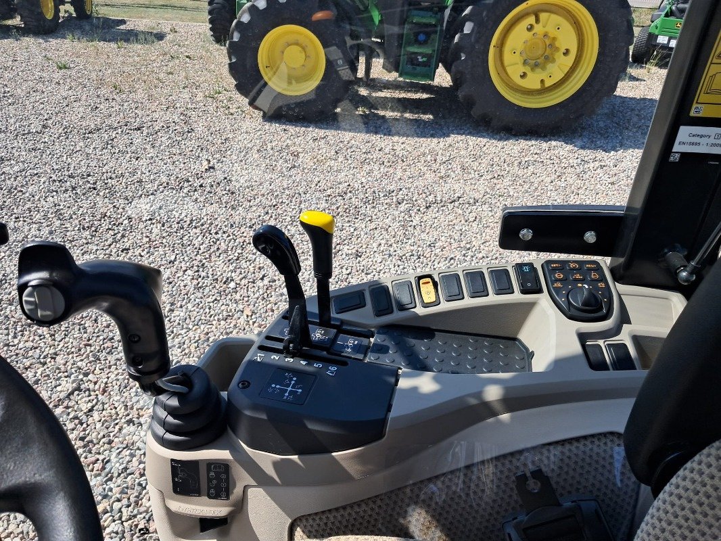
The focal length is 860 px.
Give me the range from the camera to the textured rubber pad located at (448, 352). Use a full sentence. From the look of it, the textured rubber pad located at (448, 352) is 1.253 metres from the camera.
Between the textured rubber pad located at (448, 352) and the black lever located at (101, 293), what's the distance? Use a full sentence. Measured in 3D, the distance from the textured rubber pad located at (448, 352) to the black lever located at (101, 293) is 0.574 metres.
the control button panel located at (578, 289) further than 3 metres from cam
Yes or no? no
